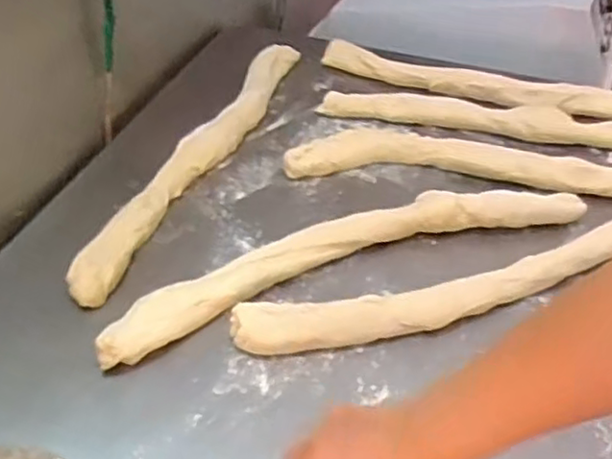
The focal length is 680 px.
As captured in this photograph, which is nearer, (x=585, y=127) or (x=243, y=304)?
(x=243, y=304)

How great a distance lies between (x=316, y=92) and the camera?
40.87 inches

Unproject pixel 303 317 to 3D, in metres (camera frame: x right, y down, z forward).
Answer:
(-0.003, 0.087, 0.669)

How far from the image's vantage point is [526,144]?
0.921m

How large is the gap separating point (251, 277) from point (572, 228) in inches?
15.17

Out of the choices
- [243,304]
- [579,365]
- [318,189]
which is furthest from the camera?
[318,189]

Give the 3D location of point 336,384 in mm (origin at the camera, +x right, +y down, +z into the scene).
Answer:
(30, 149, 648)

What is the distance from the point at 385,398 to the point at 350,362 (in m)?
0.053

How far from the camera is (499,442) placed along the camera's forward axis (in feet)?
1.398

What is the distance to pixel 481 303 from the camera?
69.8cm

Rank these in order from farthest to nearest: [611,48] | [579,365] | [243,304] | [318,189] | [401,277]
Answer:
[611,48] > [318,189] > [401,277] > [243,304] > [579,365]

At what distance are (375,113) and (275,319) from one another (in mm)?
422

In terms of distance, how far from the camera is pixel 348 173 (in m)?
0.891

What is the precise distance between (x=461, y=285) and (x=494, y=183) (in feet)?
0.712

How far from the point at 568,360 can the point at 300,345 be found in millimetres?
320

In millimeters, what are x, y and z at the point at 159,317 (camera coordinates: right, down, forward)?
(-142, 86, 671)

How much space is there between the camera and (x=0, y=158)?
87.5cm

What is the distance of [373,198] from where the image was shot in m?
0.873

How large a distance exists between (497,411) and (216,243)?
0.450 metres

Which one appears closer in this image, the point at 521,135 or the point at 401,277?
the point at 401,277

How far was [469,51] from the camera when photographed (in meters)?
1.284

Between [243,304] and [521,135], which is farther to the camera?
[521,135]

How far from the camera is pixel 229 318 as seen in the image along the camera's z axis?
693 mm
